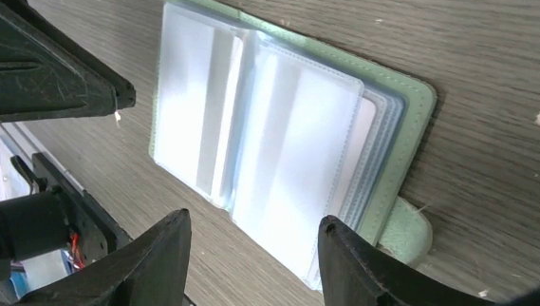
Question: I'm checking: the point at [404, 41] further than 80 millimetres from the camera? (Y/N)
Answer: Y.

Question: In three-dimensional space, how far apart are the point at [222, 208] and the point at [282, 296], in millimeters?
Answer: 56

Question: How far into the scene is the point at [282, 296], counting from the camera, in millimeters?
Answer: 213

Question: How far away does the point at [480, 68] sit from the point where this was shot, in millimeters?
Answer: 127

